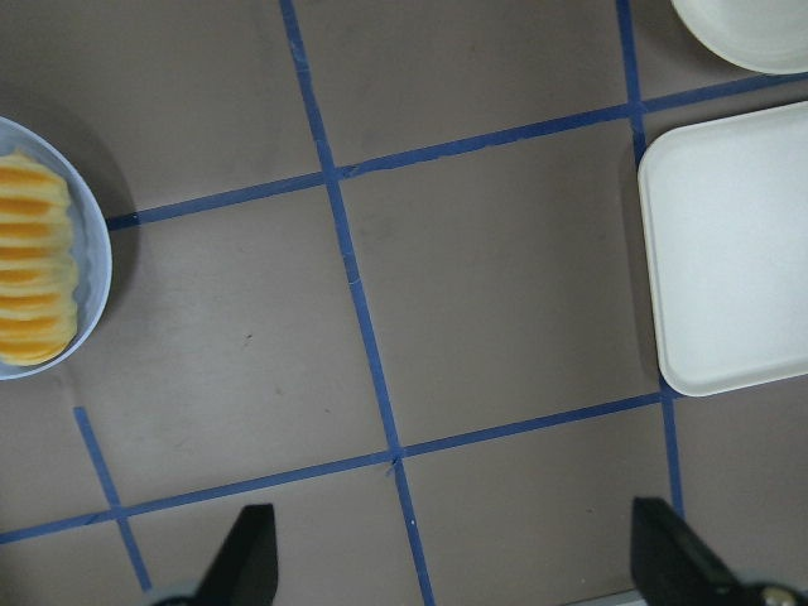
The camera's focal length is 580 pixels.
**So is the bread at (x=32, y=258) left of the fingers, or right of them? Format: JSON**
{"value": "left"}

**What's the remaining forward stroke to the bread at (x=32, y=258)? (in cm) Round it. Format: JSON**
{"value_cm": 26}

